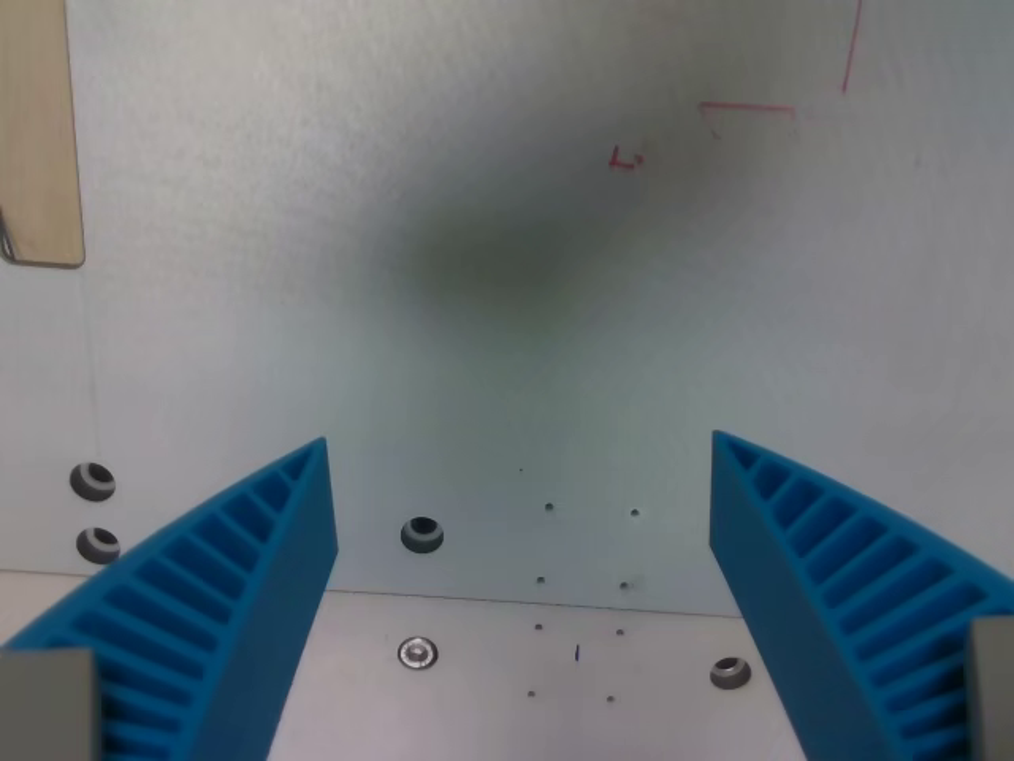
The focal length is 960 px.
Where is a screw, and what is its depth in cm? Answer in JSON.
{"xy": [419, 652], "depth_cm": 43.8}
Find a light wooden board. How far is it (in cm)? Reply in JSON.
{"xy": [40, 133], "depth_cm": 33.9}
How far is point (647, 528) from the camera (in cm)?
41.3
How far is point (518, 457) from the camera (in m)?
0.397
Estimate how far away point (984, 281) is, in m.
0.369
